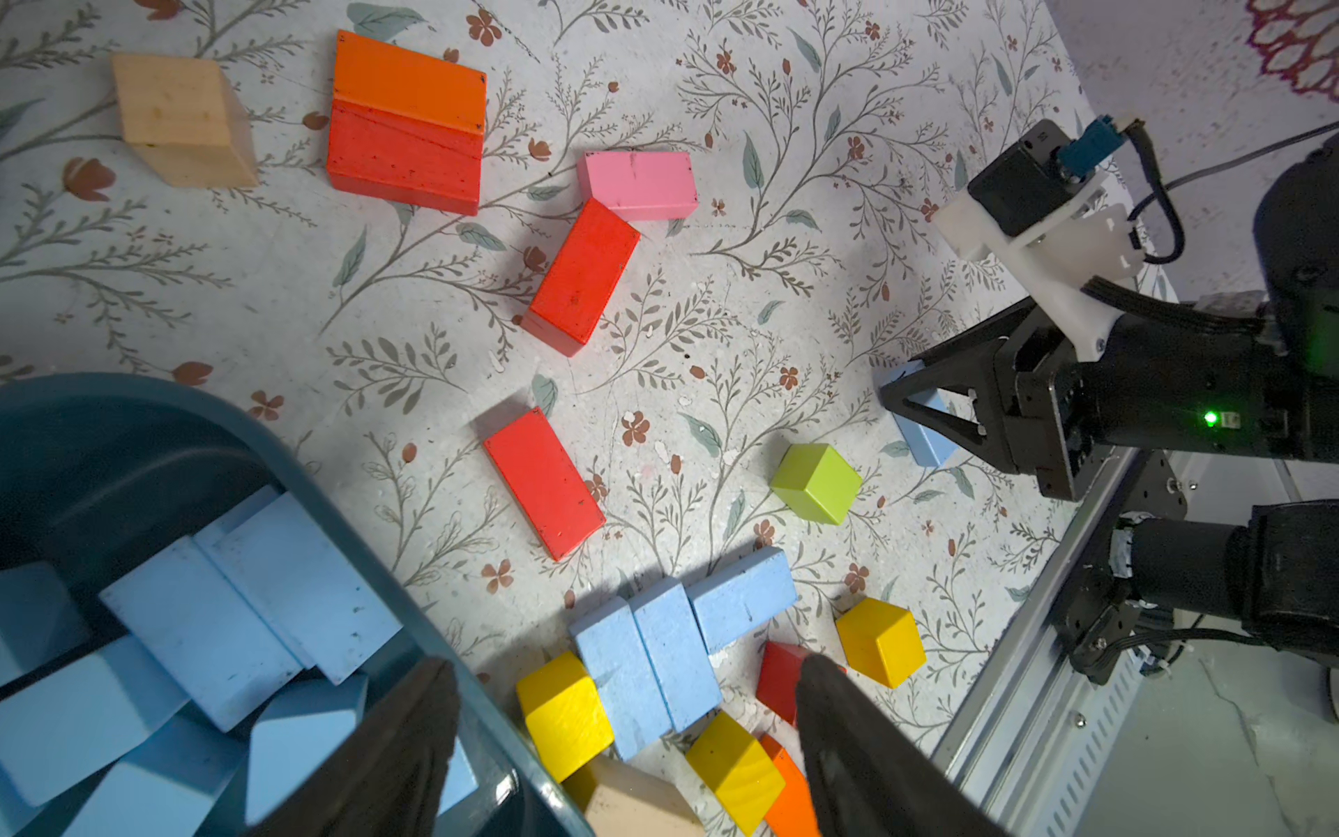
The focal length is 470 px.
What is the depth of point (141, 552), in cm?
16.6
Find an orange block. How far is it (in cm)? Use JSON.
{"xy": [409, 81], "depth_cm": 19.7}
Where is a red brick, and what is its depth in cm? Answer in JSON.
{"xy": [543, 482], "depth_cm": 20.4}
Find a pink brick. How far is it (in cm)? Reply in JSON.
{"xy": [638, 185], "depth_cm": 23.1}
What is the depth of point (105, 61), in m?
0.173
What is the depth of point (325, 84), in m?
0.198
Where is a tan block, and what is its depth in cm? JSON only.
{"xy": [180, 121], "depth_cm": 15.7}
